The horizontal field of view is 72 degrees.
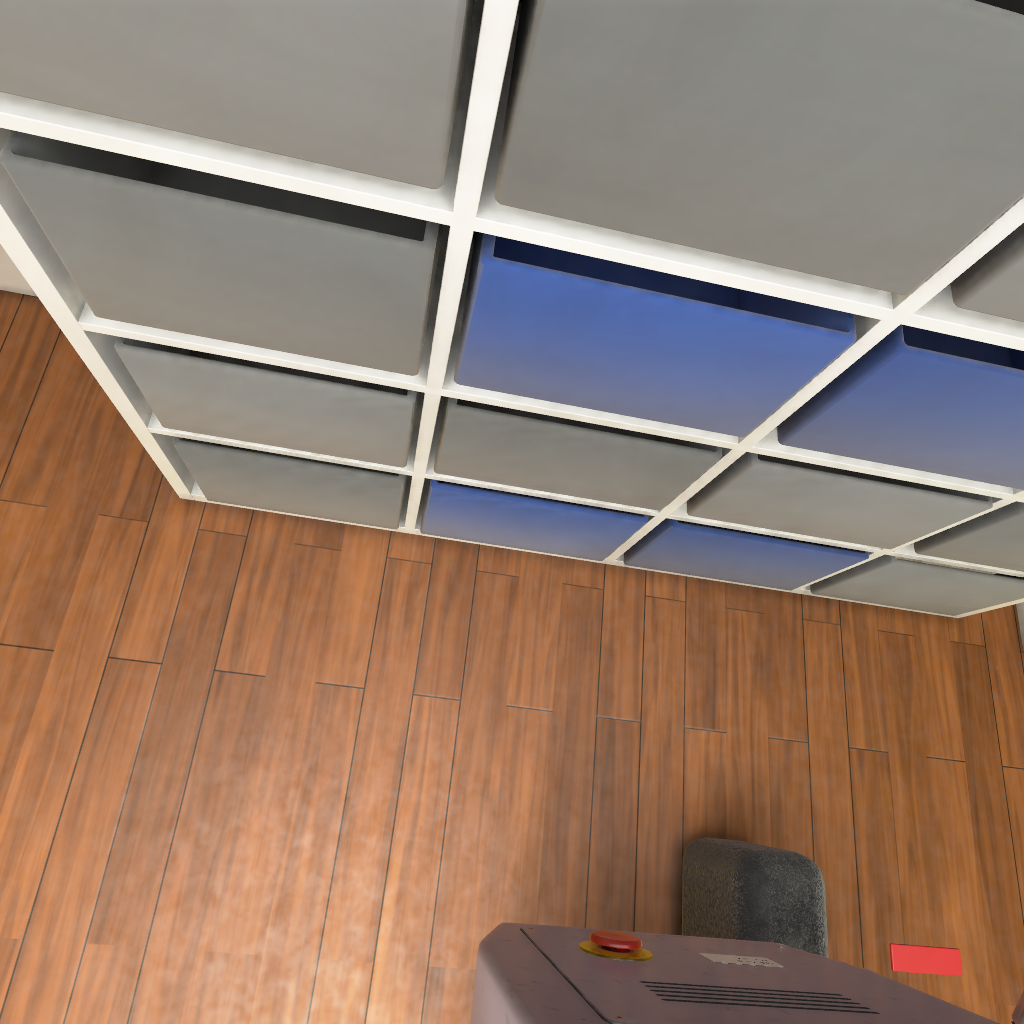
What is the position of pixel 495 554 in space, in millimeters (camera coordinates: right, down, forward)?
(-49, 126, 2090)

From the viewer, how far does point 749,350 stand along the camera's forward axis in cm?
103.2

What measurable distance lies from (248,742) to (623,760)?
100.0cm

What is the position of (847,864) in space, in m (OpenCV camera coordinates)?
(0.943, 0.991, 1.983)

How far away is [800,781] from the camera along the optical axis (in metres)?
2.037

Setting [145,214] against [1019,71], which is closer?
[1019,71]

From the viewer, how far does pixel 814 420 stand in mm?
1198

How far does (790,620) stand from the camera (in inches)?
86.65

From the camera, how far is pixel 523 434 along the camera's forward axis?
4.443ft

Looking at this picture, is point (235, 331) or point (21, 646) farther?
point (21, 646)

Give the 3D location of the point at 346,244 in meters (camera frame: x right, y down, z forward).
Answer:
(-0.213, -0.344, 0.907)

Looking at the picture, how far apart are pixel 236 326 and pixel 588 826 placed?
151.4 centimetres

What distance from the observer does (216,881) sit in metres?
1.686

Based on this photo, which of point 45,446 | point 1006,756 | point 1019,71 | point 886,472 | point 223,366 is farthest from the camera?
point 1006,756

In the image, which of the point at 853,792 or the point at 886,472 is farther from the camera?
the point at 853,792

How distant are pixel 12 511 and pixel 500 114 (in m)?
1.698

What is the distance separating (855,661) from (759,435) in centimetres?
123.8

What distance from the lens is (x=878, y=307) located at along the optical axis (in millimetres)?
948

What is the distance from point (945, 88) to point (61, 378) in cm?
217.6

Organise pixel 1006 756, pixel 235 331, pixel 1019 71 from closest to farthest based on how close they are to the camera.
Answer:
1. pixel 1019 71
2. pixel 235 331
3. pixel 1006 756

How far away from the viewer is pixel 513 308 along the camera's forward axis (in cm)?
99.5

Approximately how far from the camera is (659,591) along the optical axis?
7.054ft

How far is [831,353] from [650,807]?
138.6cm
